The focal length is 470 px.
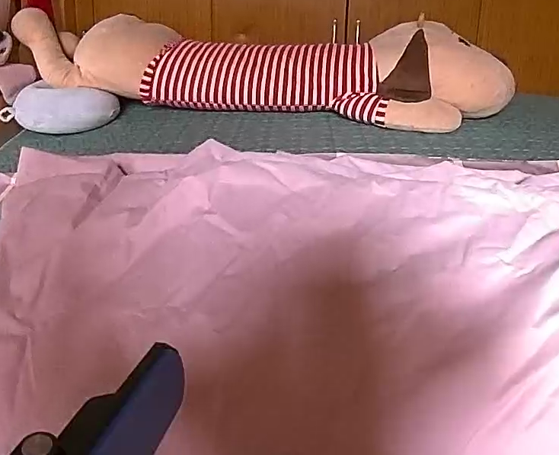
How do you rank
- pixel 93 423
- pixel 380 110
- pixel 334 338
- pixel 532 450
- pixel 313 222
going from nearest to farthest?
pixel 93 423 < pixel 532 450 < pixel 334 338 < pixel 313 222 < pixel 380 110

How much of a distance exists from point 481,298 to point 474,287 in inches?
0.43

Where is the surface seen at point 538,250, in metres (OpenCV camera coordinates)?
(0.199, 0.019, 0.322)

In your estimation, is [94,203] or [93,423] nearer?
[93,423]

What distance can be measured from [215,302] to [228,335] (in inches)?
1.15

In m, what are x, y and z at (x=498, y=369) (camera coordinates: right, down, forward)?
(0.133, 0.091, 0.259)

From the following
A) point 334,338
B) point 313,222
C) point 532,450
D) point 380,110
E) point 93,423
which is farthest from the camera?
point 380,110

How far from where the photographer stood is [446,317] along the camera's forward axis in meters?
0.292

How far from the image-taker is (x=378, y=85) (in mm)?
956

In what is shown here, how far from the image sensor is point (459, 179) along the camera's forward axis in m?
0.407

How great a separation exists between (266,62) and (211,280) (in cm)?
77.6

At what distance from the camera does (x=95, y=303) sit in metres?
0.366

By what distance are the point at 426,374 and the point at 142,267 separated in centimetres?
23.7

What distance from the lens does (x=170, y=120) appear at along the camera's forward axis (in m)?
1.037

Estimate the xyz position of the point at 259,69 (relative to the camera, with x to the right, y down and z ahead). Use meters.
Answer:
(-0.054, -0.350, 1.009)

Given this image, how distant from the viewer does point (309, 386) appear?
289mm

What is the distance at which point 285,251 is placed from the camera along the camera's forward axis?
35.7 cm

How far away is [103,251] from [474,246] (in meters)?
0.312

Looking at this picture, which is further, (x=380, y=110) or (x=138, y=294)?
(x=380, y=110)

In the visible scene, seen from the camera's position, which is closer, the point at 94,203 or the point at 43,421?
the point at 43,421

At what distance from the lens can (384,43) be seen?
38.28 inches

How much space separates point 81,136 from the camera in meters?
0.992

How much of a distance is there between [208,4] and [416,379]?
121.3cm
